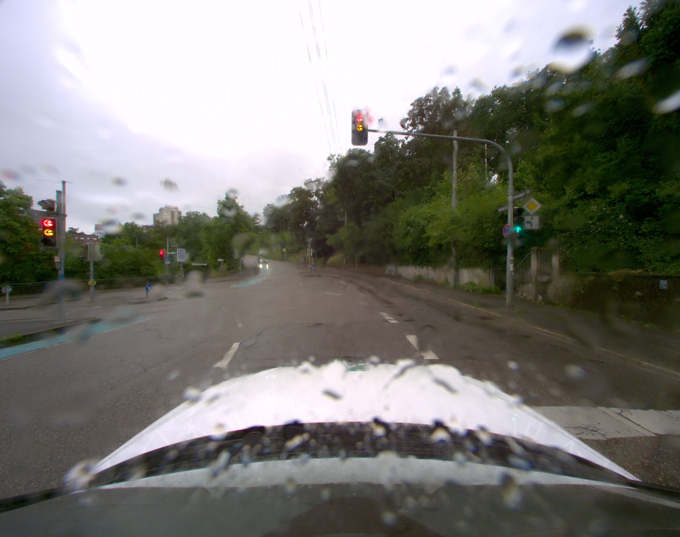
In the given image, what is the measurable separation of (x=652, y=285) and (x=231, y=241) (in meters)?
36.4

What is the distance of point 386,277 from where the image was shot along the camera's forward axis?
24.8m

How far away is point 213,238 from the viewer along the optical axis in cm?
3360

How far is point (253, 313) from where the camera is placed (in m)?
8.55

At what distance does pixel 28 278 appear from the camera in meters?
21.5

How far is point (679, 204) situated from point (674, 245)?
36.7 inches

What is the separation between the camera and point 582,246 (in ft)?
25.0

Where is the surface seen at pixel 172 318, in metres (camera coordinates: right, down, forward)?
(-5.68, 1.67, 8.37)

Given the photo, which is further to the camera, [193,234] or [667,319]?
[193,234]

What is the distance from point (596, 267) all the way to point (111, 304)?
19.4 meters

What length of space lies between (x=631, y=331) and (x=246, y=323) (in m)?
9.04

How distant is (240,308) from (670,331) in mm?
11723

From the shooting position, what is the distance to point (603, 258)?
23.0ft

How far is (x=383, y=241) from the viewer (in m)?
25.6

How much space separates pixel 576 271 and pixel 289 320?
348 inches

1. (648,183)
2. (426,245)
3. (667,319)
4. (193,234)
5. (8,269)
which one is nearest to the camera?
(667,319)

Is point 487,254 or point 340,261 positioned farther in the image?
point 340,261

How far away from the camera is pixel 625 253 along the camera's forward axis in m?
6.66

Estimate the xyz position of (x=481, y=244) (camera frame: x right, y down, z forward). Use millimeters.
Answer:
(6640, -1077, 12373)

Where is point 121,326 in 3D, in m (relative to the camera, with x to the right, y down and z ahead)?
(-6.49, 1.70, 7.41)

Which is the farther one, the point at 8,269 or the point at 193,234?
the point at 193,234

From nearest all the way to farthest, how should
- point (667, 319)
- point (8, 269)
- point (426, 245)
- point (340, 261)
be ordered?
point (667, 319), point (426, 245), point (8, 269), point (340, 261)

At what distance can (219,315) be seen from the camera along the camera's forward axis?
8.40m
